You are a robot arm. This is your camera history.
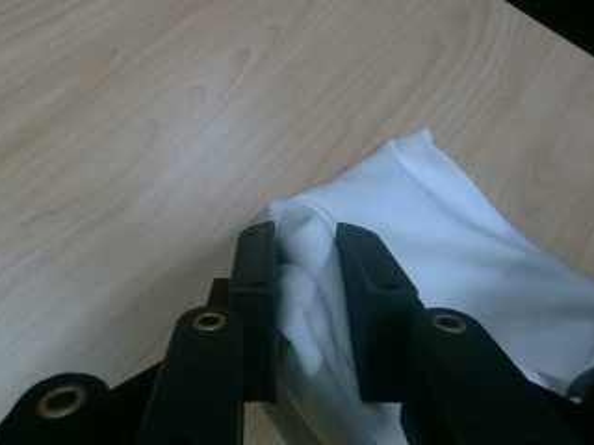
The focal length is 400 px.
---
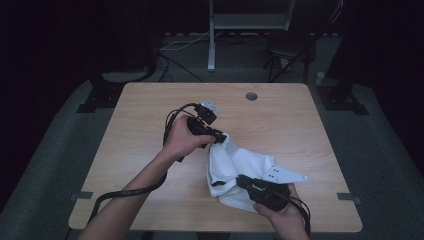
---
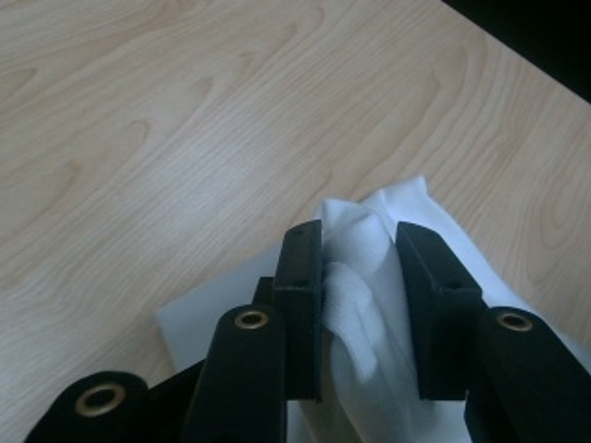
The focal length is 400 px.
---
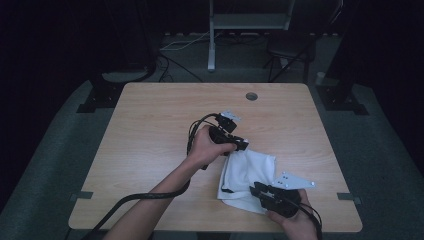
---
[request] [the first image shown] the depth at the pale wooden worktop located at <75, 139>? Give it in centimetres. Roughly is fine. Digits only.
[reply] 23
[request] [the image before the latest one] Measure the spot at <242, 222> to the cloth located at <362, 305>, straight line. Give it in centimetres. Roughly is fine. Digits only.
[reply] 13
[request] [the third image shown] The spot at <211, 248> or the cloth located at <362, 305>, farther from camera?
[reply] spot at <211, 248>
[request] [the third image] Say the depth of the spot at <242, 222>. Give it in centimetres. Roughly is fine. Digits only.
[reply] 20
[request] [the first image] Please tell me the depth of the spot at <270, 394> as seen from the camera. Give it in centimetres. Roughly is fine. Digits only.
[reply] 7
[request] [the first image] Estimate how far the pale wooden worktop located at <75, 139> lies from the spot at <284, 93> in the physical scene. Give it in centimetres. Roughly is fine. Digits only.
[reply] 14
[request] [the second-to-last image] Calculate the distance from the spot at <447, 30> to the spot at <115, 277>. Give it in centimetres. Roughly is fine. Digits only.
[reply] 31
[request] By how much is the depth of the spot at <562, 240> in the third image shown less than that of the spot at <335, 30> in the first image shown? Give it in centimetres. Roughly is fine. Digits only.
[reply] 8
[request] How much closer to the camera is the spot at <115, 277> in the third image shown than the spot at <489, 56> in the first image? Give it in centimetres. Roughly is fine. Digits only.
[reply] 16
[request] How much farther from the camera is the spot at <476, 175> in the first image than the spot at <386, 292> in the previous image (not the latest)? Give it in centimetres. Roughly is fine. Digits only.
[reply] 20
